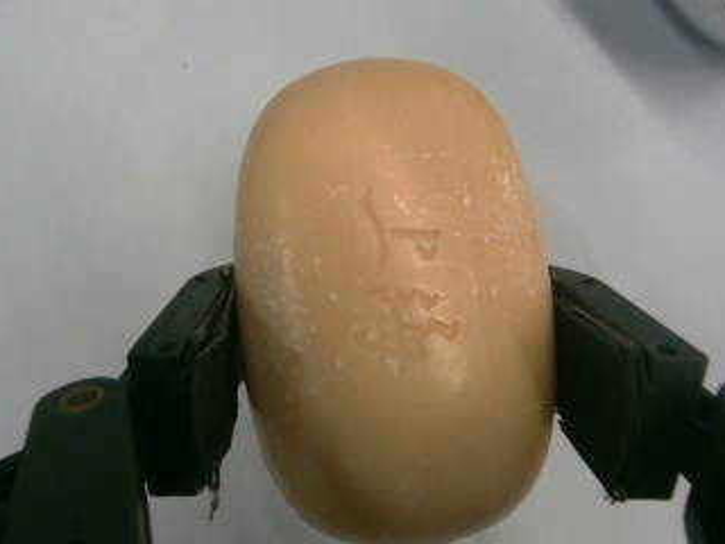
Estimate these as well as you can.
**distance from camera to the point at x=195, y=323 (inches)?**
3 in

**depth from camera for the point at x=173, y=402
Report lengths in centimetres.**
7 cm

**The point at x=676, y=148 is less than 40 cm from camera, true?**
yep

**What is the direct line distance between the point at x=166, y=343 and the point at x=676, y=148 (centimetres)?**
19 cm

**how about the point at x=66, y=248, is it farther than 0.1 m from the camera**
yep

